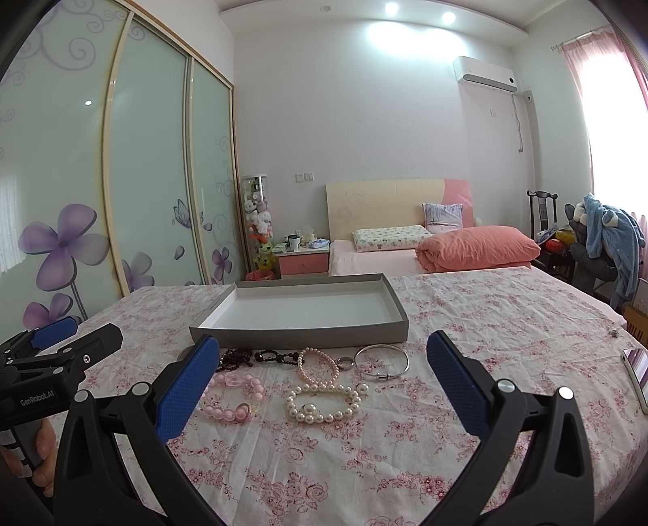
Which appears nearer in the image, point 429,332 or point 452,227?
point 429,332

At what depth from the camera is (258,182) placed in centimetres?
221.6

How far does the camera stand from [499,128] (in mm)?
2050

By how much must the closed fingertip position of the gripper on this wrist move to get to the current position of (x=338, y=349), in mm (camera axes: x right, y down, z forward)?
(19, 84, 203)

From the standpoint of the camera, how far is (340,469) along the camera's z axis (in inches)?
6.09

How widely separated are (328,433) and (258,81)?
290.3cm

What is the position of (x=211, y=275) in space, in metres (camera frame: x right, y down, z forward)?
(-0.870, 0.100, 1.805)

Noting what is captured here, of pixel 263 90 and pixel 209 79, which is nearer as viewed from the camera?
pixel 209 79

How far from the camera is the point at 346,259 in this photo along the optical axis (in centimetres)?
185.1

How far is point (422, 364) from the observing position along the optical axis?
0.912 ft

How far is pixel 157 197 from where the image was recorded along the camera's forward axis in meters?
1.213

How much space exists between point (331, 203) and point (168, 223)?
1.480 m

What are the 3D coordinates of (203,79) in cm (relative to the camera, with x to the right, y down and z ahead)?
(-102.1, -156.3, 151.8)

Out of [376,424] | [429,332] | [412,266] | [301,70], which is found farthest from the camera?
[301,70]

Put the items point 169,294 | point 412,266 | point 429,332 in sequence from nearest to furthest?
1. point 429,332
2. point 169,294
3. point 412,266

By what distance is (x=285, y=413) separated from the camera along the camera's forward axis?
22.5 centimetres

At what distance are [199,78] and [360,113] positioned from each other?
1.558 meters

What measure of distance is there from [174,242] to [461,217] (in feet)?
8.100

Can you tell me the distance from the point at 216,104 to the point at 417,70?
2100mm

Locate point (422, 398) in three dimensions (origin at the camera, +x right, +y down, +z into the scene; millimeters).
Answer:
(105, 145, 224)

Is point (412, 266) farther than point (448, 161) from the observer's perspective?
No

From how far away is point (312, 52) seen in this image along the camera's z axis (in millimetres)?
1970

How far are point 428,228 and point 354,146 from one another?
1.062 meters

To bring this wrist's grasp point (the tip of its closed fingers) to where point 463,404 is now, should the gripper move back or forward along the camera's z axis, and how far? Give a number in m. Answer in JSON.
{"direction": "back", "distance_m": 0.061}

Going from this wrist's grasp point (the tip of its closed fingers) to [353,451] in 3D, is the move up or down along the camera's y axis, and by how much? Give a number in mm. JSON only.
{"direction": "down", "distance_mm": 129}

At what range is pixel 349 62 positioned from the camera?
1.989m

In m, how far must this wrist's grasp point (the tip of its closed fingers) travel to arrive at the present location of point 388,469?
0.145
